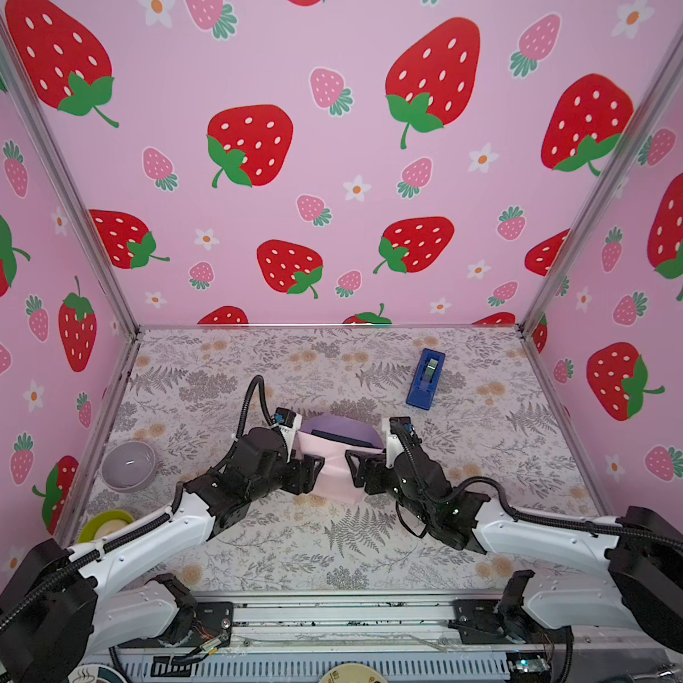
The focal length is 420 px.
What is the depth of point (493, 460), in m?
0.968
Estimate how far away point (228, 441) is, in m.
0.999
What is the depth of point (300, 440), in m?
0.806
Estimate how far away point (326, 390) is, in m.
1.096
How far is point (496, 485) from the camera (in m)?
0.643
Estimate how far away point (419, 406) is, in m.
1.054
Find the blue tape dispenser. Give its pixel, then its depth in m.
(425, 380), 1.045 m
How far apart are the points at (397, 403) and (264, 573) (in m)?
0.513
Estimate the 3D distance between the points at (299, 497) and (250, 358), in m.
0.430
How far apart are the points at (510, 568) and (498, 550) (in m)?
0.297
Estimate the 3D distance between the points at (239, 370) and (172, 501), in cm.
60.8
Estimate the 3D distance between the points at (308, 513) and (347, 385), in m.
0.357
